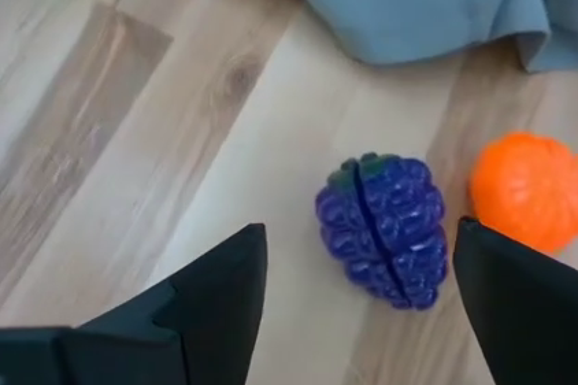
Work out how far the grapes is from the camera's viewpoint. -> That's 15.6 centimetres.
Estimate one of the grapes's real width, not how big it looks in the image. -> Around 4.6 centimetres, I'd say.
